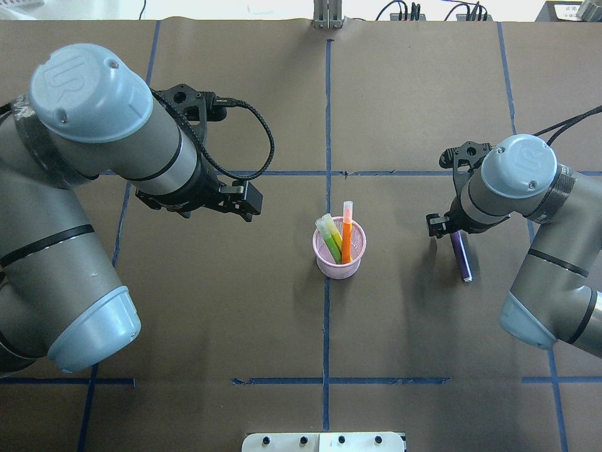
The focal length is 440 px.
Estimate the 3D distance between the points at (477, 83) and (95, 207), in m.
0.84
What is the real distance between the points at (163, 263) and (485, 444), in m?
0.65
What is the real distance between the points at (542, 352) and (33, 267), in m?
0.76
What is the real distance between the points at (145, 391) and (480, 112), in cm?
85.3
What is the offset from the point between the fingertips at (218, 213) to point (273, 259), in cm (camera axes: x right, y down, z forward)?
4.9, 8.2, 19.8
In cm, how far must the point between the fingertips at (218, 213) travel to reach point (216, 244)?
22.5
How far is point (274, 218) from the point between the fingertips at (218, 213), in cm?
23.0
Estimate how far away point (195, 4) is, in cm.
119.2
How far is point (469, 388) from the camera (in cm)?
75.7
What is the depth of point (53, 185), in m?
0.36
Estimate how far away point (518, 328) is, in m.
0.55
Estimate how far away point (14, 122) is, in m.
0.34
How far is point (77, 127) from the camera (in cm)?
32.5
